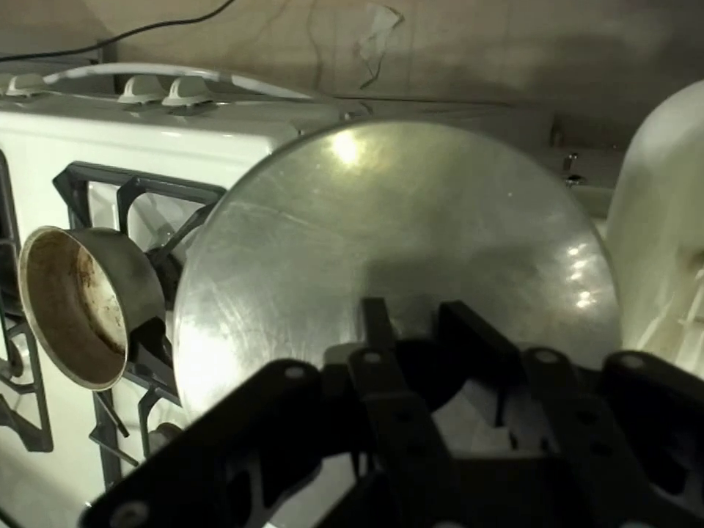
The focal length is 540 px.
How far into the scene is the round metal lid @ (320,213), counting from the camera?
approximately 0.171 m

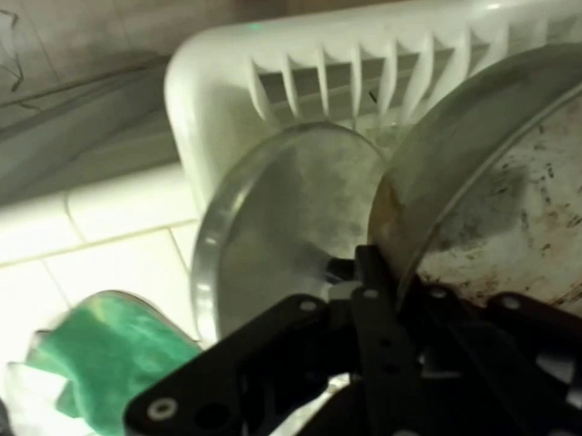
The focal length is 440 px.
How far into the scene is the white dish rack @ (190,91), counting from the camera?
approximately 0.194 m

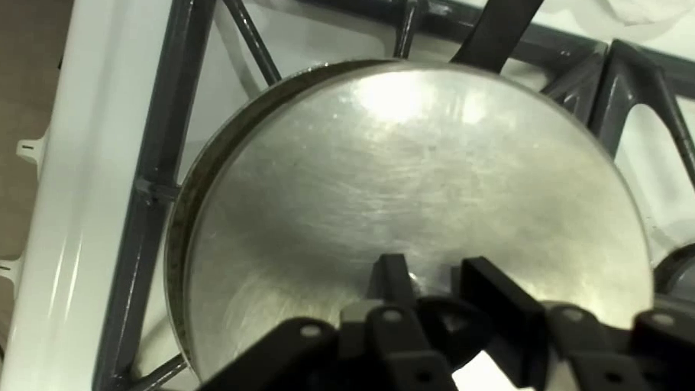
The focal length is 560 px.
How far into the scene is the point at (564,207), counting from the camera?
approximately 0.173 m

